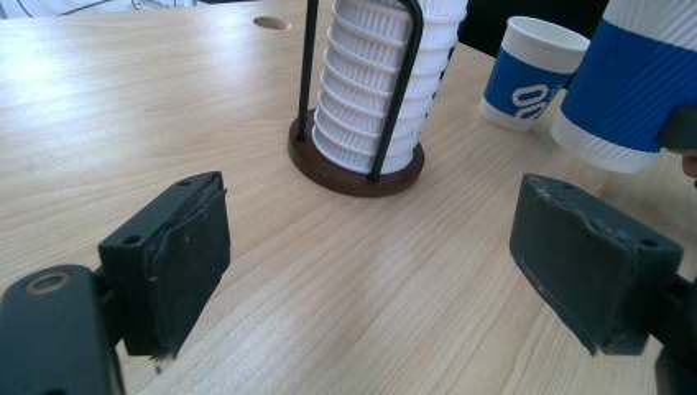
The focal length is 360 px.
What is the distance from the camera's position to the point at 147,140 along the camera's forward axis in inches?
9.80

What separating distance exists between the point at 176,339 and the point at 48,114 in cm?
26.4

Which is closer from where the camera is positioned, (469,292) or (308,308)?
(308,308)

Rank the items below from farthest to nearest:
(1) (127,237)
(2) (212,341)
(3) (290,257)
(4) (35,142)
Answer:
(4) (35,142)
(3) (290,257)
(2) (212,341)
(1) (127,237)

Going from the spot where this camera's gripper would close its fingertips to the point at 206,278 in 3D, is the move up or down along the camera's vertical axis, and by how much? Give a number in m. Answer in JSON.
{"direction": "down", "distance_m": 0.018}

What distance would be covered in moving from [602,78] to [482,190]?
0.387 feet

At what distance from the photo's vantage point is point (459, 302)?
201mm

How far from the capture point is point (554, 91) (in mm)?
338

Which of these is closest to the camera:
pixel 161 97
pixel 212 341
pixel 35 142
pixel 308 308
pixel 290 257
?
pixel 212 341

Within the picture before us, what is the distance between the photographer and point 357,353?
0.168 m

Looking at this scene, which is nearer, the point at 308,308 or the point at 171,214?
the point at 171,214

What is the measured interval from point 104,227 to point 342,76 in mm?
157

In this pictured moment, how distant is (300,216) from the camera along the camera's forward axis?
225mm

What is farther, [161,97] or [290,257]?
[161,97]

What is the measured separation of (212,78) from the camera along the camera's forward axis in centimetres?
32.9

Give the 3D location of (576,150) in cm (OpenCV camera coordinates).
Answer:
(13.3, -2.8, 20.7)

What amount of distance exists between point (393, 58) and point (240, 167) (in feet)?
0.412

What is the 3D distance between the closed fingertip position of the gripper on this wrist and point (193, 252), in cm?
5.6

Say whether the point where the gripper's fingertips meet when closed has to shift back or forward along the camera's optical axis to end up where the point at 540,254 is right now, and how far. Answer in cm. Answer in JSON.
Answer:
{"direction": "back", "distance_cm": 3.4}

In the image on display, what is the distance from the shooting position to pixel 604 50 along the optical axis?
181 mm

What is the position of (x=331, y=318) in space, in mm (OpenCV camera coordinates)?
(-9, 60, 179)

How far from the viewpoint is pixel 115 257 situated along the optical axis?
2.52 inches

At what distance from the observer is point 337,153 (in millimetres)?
245

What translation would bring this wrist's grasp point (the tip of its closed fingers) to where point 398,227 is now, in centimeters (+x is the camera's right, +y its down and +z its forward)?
(2.3, 1.8, 12.3)

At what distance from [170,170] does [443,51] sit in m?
0.185

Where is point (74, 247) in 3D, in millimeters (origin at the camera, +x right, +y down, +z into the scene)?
(-138, 25, 179)

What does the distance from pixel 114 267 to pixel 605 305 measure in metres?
0.087
